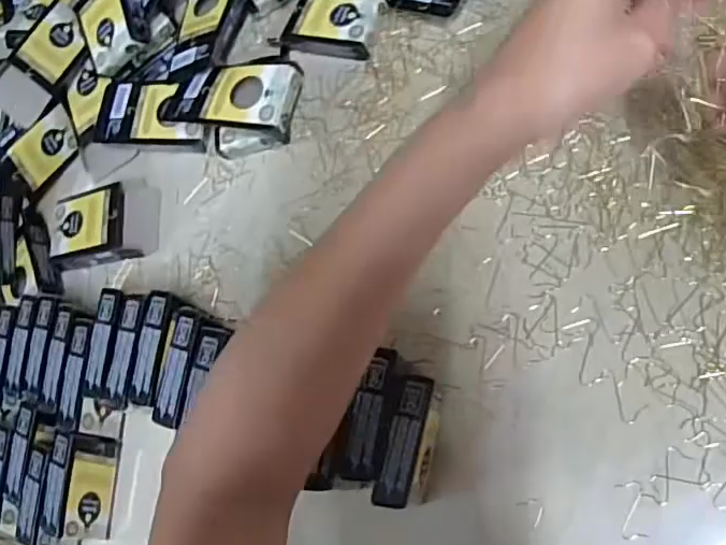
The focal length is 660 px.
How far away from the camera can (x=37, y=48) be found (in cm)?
47.6

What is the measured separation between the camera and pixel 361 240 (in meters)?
0.262

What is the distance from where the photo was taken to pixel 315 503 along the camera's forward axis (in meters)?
0.400

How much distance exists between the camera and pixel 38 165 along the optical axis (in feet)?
1.650

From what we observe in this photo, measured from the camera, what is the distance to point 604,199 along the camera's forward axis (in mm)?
405

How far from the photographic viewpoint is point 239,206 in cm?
47.6

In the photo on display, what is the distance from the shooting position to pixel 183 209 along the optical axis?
1.614 ft

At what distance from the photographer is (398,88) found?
471mm

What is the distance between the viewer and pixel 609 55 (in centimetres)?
24.4
